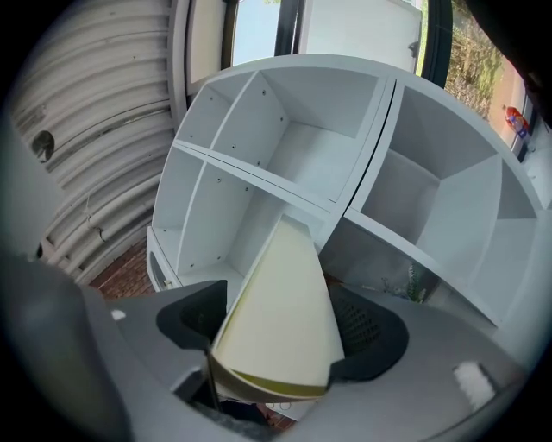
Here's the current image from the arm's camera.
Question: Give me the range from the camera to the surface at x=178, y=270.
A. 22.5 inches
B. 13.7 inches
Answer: B. 13.7 inches

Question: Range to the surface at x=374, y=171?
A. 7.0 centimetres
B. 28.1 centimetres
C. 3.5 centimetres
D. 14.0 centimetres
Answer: D. 14.0 centimetres

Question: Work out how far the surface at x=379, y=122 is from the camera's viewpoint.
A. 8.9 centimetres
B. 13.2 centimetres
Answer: B. 13.2 centimetres

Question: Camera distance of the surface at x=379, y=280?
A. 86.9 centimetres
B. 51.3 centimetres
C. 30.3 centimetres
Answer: B. 51.3 centimetres

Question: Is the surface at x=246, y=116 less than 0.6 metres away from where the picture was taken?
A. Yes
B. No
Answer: A. Yes

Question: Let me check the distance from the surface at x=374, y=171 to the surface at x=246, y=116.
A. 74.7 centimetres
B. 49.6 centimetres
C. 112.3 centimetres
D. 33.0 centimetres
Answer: D. 33.0 centimetres

